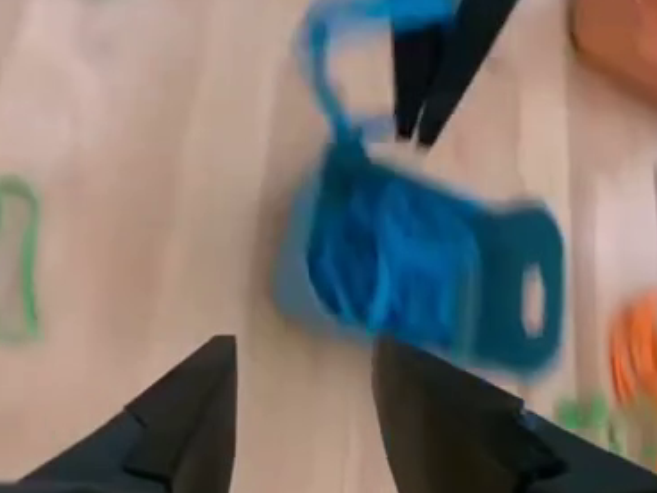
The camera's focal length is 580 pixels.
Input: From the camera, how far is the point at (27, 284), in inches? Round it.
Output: Around 10 in.
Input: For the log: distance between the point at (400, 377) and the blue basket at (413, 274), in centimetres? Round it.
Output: Around 22 cm.
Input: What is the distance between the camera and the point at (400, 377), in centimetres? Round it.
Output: Around 10 cm.
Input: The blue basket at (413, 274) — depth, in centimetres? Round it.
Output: Around 31 cm.
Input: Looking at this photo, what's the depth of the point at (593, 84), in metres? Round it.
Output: Around 0.49 m.
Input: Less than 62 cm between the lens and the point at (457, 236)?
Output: Yes.
